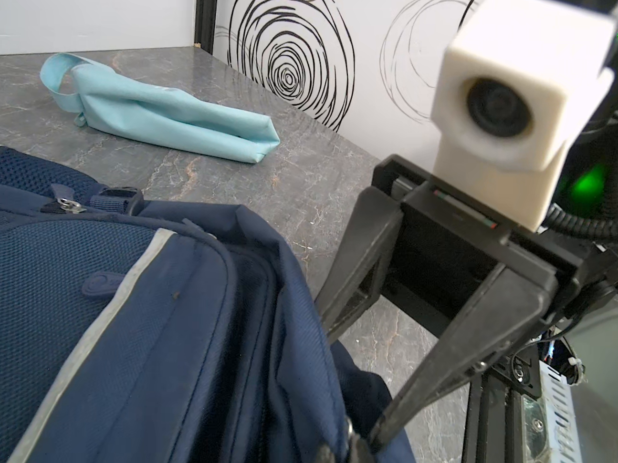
Prompt: Hey, how wide's the bag at column 127, row 108?
A. 13cm B. 7cm C. 4cm
Response: B

Prompt: i need the depth for the bag at column 127, row 108
A. 25cm B. 37cm
Response: B

